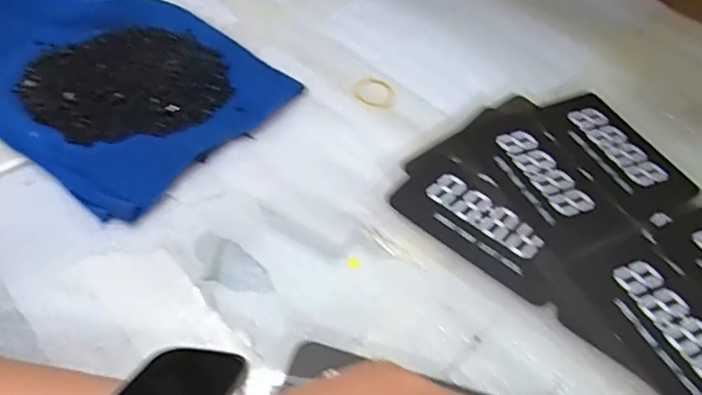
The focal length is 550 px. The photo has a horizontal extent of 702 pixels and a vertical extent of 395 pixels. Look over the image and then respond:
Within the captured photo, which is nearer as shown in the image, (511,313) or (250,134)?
(511,313)

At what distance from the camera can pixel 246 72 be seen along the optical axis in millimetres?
399

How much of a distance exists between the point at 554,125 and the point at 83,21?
14.21 inches

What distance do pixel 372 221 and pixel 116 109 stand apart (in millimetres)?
189

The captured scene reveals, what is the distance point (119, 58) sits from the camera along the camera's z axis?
1.285 feet

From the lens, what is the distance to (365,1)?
1.552 ft

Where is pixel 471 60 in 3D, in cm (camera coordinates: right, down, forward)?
(9.3, -10.5, 41.9)

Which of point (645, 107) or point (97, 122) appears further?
point (645, 107)

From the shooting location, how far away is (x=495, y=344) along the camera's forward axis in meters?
0.283

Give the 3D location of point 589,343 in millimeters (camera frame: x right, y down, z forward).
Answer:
(125, 76, 285)

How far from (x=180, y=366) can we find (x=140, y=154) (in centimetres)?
18.1

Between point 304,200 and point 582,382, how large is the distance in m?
0.180

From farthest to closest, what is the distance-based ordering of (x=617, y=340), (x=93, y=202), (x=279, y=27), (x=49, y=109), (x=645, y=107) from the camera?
(x=279, y=27) → (x=645, y=107) → (x=49, y=109) → (x=93, y=202) → (x=617, y=340)

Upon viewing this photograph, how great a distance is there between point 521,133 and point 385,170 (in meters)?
0.102

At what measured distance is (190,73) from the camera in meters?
0.380

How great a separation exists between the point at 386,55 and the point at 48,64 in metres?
0.245

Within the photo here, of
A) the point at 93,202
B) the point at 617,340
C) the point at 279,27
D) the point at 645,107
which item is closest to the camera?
the point at 617,340

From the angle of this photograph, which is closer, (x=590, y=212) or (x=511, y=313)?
(x=511, y=313)

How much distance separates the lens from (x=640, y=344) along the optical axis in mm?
283

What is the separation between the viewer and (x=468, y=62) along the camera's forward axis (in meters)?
0.418

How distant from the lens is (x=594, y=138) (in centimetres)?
37.6

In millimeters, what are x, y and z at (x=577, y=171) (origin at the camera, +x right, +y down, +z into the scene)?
(148, -17, 356)

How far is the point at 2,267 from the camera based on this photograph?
0.980ft
